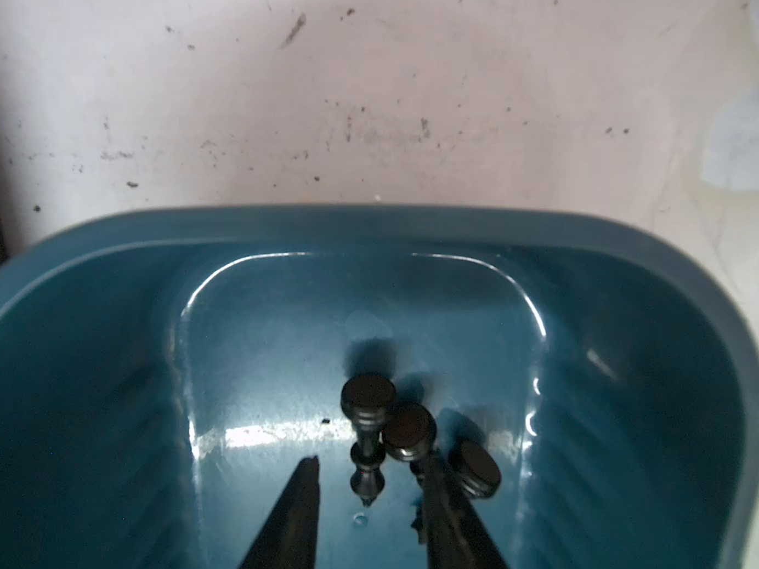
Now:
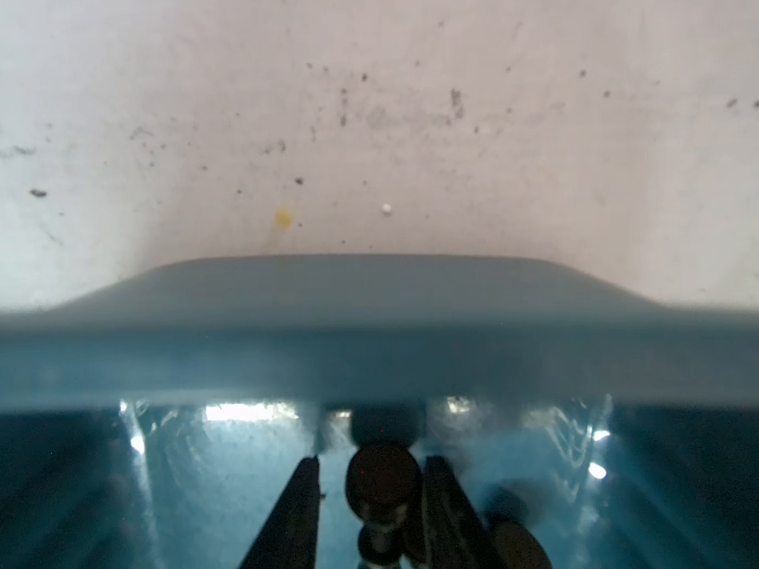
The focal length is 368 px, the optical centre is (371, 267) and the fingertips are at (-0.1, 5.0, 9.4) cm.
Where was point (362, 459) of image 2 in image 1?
[354, 381]
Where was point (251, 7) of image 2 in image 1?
[288, 63]
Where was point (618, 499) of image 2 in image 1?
[547, 419]
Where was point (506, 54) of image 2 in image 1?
[457, 96]
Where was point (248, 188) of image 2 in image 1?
[280, 183]
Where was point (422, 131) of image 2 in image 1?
[402, 145]
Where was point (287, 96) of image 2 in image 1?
[310, 121]
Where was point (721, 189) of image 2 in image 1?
[607, 188]
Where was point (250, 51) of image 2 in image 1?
[287, 91]
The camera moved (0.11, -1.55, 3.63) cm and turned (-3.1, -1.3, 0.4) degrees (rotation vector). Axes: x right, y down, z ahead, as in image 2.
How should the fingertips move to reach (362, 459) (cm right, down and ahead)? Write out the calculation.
Match in image 1: (354, 381)
Lens distortion: small
Corrected for the turn = (354, 381) rotated by (3.1, 1.3, -0.4) degrees = (363, 360)
Shift in y = 360 − 459 = -99 px
Pixels from centre = 360 − 267 = 93 px
Depth = (focal length × move down − pixels from centre × move ahead) ÷ shift = (368 × (-1.55) − 93 × 3.63) ÷ (-99) = (-570.4 − 337.59) ÷ (-99) = -907.99 ÷ (-99) = 9.2 cm
Right of the camera ≈ -0.2 cm
Down from the camera ≈ 4.5 cm
From the fingertips = (right, down, depth) − fingertips = (-0.2, 4.5, 9.2) − (-0.1, 5.0, 9.4) = (-0.1, -0.5, -0.2) cm
Between the fingers? yes
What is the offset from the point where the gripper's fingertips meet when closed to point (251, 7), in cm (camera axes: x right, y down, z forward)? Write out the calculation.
Match in image 1: (288, 63)
Lens distortion: small
Corrected for the turn = (288, 63) rotated by (3.1, 1.3, -0.4) degrees = (293, 38)
Shift in x = 293 − 251 = 42 px
Pixels from centre = 293 − 371 = -78 px
Depth = (focal length × move right − pixels from centre × move ahead) ÷ shift = (368 × 0.11 − (-78) × 3.63) ÷ 42 = (40.48 − (-283.14)) ÷ 42 = 323.62 ÷ 42 = 7.7 cm
Right of the camera ≈ -2.5 cm
Down from the camera ≈ -5.1 cm
From the fingertips = (right, down, depth) − fingertips = (-2.5, -5.1, 7.7) − (-0.1, 5.0, 9.4) = (-2.4, -10.1, -1.7) cm
Between the fingers? no
